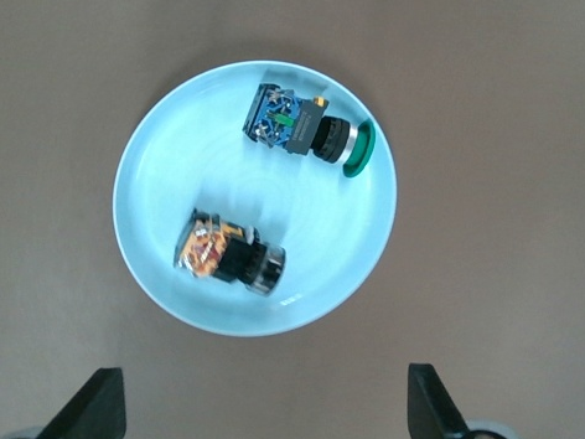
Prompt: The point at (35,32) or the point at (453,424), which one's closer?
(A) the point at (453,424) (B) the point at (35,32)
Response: A

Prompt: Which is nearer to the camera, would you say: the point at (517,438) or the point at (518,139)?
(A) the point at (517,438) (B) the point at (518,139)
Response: B

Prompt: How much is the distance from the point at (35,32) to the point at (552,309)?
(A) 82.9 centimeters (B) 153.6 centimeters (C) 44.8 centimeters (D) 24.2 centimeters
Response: C

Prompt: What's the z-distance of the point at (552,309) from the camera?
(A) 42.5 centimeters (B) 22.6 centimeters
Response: A

